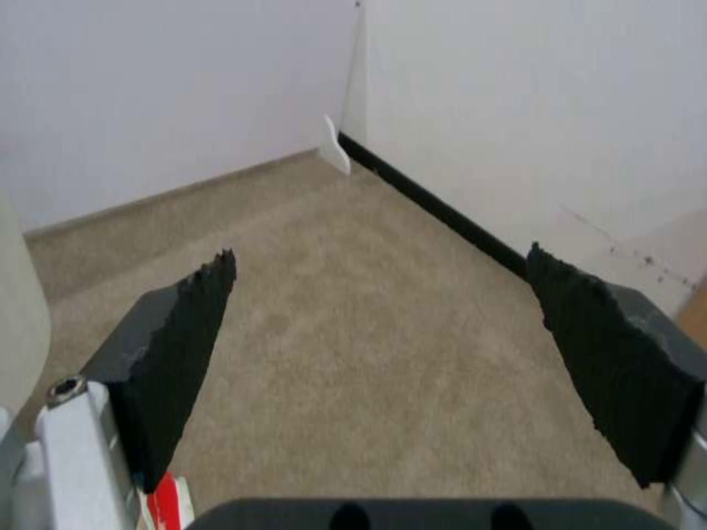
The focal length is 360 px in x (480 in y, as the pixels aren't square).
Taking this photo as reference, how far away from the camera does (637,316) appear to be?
8.4 centimetres

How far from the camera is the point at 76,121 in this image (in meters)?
0.636

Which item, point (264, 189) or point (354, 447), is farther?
point (264, 189)

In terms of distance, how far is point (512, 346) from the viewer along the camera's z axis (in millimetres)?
856

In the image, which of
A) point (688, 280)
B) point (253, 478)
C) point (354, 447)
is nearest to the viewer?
point (253, 478)

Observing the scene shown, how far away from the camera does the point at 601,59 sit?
2.799 feet

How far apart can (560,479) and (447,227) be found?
65.7 cm

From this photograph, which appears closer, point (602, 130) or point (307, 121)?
point (602, 130)

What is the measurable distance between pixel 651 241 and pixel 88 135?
1258 mm

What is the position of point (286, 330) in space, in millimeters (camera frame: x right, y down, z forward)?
(-132, 98, 689)

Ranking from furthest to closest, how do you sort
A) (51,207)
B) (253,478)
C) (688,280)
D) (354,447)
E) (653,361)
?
(688,280) → (51,207) → (354,447) → (253,478) → (653,361)

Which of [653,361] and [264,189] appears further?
[264,189]

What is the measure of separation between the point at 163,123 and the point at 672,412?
34.64 inches

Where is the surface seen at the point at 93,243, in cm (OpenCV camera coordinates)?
(-51.4, -2.8, 69.7)

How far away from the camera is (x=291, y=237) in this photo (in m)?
0.894

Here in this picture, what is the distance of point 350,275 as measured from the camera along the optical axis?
33.82 inches

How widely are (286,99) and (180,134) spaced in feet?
1.118

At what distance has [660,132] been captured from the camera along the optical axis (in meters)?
0.824

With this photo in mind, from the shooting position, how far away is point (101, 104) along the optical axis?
0.658m

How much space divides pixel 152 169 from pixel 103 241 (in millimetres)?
156

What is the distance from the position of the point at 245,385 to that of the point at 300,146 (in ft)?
2.408

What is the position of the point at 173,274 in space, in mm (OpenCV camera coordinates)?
(-358, 17, 702)

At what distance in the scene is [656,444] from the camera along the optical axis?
0.077 metres
